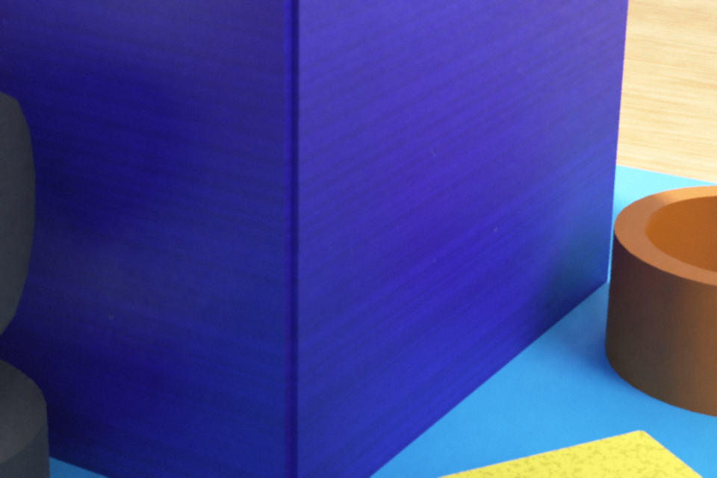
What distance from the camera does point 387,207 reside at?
54.6 cm

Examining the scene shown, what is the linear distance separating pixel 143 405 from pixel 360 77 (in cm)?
12.3

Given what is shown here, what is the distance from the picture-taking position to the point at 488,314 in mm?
627

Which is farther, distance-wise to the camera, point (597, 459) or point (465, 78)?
point (465, 78)

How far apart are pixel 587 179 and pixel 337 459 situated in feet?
0.583

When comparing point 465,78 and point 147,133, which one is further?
point 465,78

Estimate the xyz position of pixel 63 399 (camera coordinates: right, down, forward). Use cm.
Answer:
(-9.3, 5.0, 57.2)

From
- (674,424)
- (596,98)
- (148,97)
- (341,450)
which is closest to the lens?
(148,97)

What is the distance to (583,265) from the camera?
2.275ft

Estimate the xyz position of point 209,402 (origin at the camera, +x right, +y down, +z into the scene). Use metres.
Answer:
(-0.044, 0.048, 0.539)

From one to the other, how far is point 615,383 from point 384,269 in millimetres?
125

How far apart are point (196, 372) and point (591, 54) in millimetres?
206

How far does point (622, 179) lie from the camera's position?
0.823 m

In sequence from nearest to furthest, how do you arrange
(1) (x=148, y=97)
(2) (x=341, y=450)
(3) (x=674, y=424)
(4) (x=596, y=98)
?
(1) (x=148, y=97), (2) (x=341, y=450), (3) (x=674, y=424), (4) (x=596, y=98)

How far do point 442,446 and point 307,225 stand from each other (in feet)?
0.393

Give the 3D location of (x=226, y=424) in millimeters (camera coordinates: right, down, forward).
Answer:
(-39, 55, 538)

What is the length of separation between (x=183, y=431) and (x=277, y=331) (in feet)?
0.178

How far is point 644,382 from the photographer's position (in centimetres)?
63.0

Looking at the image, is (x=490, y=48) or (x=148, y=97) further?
(x=490, y=48)

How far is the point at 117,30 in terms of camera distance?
1.676 feet

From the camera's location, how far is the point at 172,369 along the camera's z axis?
1.780 ft

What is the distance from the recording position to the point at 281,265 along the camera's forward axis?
1.664 ft

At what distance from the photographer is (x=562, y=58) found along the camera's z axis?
2.081 ft
